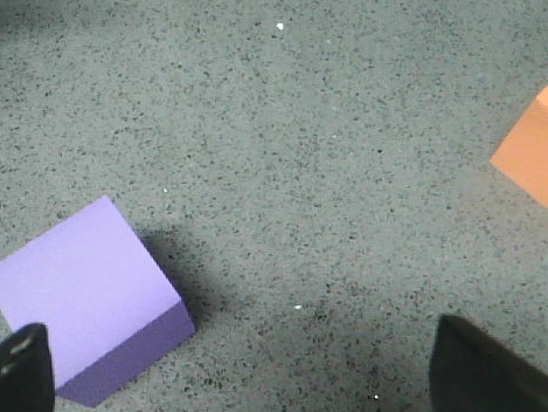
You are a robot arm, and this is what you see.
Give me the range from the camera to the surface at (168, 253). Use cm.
Maybe 30 centimeters.
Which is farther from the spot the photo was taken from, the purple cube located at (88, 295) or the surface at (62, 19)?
Farther: the surface at (62, 19)
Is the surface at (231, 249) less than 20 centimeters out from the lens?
No
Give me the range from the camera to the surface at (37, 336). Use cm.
Maybe 11 centimeters.
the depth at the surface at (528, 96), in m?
0.35 meters from the camera.
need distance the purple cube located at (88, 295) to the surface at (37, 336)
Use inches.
I'd say 5 inches.
